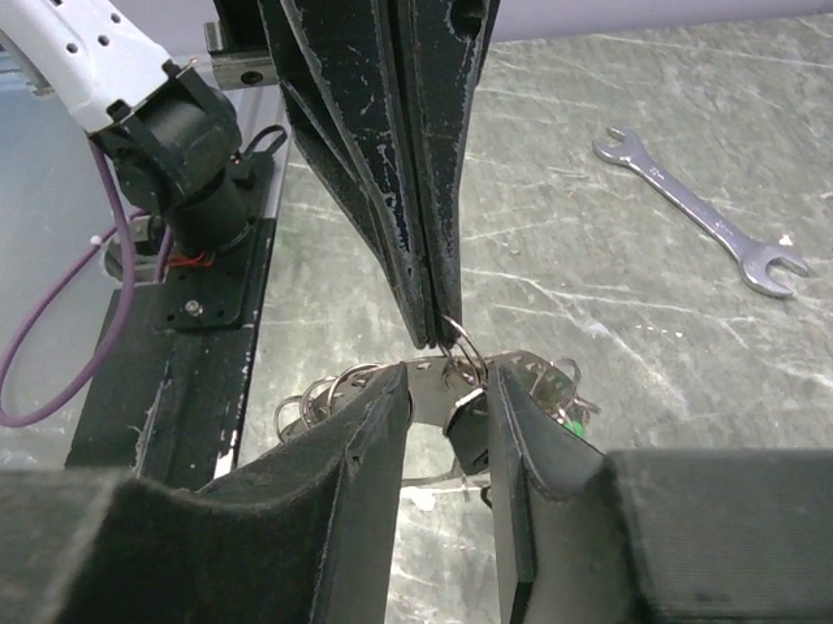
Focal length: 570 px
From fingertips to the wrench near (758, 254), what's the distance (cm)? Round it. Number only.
39
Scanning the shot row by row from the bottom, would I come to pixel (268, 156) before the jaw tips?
no
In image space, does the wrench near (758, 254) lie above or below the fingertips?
above
